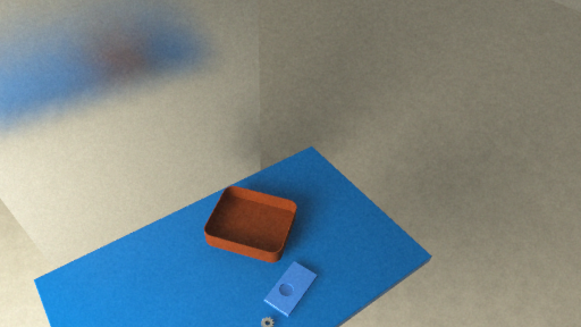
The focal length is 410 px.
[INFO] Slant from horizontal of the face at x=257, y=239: 0°
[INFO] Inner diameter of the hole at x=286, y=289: 3.6 cm
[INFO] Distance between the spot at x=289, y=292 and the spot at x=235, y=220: 26.9 cm
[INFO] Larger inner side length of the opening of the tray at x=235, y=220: 21.4 cm
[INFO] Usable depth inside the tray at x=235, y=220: 4.5 cm
